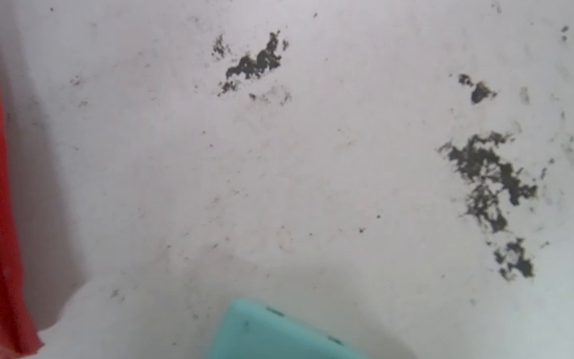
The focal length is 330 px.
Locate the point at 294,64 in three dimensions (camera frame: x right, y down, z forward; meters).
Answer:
(0.003, -0.038, 0.123)

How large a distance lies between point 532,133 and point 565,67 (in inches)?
1.09

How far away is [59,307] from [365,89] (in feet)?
0.39

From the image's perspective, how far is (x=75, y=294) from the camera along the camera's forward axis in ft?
0.34

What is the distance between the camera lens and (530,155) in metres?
0.11

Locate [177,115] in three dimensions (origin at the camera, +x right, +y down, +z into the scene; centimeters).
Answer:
(-3.8, -2.0, 12.0)

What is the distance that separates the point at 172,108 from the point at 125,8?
0.142 feet

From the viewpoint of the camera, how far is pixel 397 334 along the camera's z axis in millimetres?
97

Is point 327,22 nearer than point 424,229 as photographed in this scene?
No

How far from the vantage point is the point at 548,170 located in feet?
0.35

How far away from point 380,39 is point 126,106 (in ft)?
0.31

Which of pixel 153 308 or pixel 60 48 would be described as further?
pixel 60 48

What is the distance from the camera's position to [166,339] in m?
0.10

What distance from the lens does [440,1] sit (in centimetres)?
12.7

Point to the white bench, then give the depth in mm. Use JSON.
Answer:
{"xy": [342, 149], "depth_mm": 113}

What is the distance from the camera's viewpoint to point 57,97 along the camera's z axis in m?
0.12

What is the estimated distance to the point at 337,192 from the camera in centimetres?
11.0
